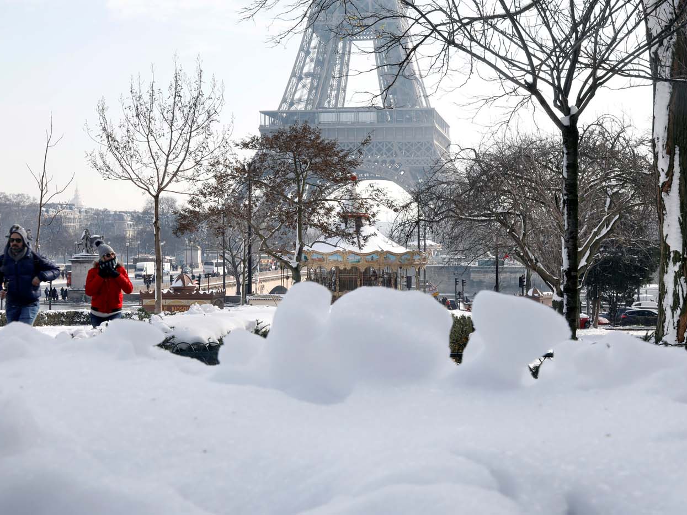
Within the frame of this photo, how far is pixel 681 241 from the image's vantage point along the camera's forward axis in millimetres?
7089

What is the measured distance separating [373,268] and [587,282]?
1177 cm

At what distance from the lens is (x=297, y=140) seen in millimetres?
20538

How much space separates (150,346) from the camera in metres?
2.08

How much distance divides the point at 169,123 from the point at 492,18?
14537mm

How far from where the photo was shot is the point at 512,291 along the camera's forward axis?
69.0 m

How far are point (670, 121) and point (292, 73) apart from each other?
207 feet

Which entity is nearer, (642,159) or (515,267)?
(642,159)

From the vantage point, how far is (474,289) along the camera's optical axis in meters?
73.6

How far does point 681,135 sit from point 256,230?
14416 millimetres

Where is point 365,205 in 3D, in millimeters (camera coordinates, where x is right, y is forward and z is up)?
(692, 21216, 1657)

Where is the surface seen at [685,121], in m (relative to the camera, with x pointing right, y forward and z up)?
(3.66, 7.06, 1.46)

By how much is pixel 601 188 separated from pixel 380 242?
8723 mm

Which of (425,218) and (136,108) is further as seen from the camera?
(136,108)

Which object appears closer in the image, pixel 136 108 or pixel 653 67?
pixel 653 67

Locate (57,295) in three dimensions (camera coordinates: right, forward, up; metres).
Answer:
(-18.88, 43.74, -2.53)

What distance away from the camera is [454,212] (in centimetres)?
1453

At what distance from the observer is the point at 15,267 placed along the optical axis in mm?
7862

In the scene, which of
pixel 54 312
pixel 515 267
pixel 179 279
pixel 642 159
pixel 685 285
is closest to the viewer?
pixel 685 285

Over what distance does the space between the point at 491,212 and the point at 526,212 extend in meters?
1.38

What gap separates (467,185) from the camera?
14675 millimetres

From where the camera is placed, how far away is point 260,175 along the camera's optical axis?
71.1 ft

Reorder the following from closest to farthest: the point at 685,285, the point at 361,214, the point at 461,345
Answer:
the point at 685,285 → the point at 461,345 → the point at 361,214
